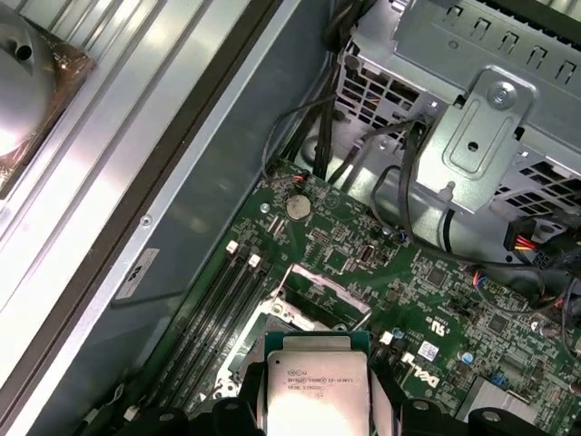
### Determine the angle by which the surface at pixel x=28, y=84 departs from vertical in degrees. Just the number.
16

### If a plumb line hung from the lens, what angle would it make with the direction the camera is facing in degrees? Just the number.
8

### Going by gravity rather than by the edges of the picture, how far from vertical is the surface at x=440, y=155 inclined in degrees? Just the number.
87

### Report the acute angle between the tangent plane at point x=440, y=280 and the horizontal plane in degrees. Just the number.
2

